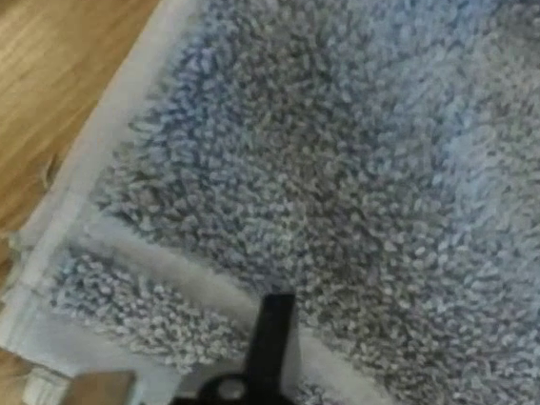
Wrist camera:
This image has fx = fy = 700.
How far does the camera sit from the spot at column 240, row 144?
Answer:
6.5 inches
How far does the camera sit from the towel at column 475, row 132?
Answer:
6.6 inches
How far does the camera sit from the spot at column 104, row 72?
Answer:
7.1 inches
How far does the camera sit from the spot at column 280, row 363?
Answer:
5.0 inches
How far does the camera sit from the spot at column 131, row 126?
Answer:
6.5 inches
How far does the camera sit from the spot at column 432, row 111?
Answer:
6.6 inches
